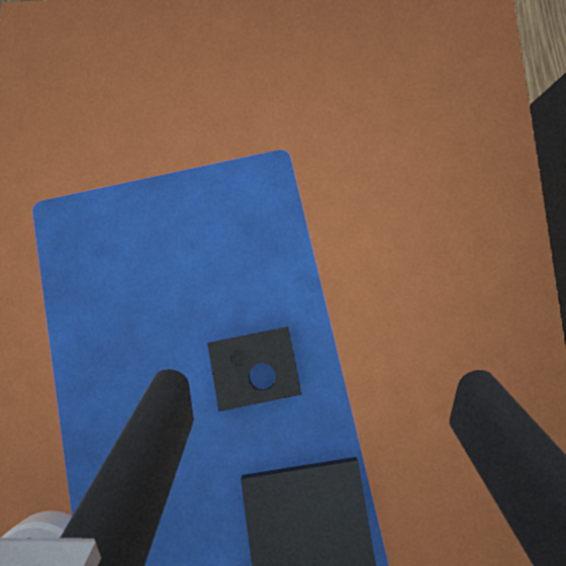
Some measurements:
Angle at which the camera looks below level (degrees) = 83
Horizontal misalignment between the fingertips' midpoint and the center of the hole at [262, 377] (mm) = 43
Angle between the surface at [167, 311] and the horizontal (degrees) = 0
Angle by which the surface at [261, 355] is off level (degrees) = 0
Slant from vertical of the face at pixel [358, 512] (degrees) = 90
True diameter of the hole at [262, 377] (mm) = 26
